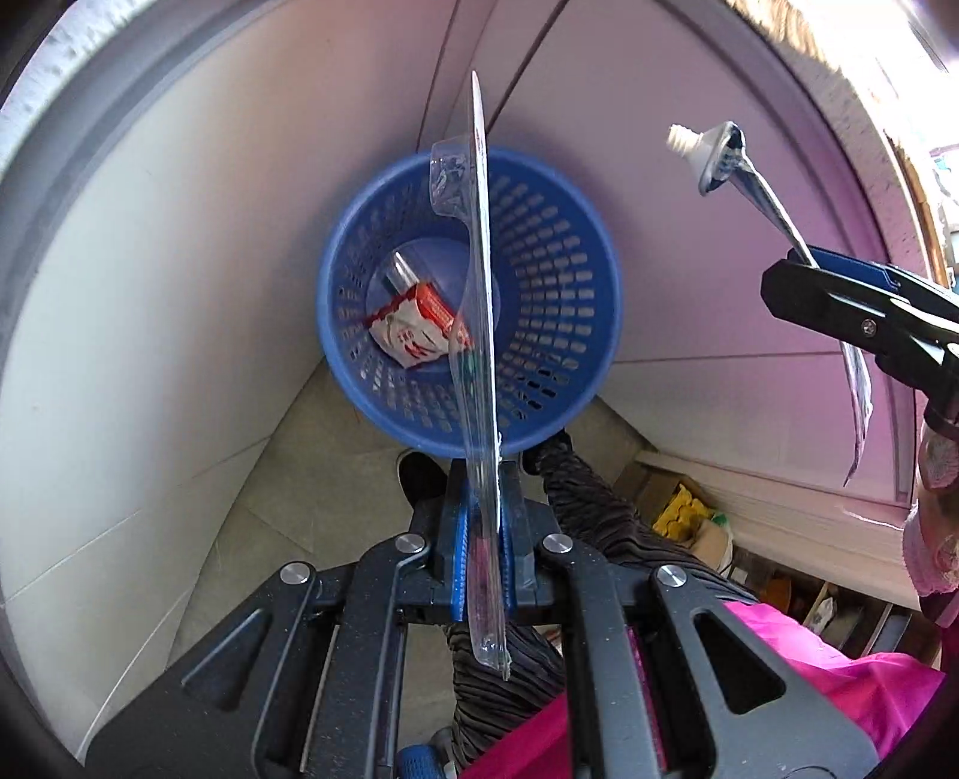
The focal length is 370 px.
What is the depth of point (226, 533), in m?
0.66
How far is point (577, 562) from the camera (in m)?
0.07
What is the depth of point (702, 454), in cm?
65.4
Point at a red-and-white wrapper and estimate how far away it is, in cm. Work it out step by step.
Position in the image: (414, 325)
Edges: (394, 299), (438, 358)
Span in the image = sqrt((438 - 394)**2 + (358 - 299)**2) = 74 px
Real span ~ 8.6 cm
Depth = focal length * real span / span in the image = 370 * 8.6 / 74 = 43.0 cm
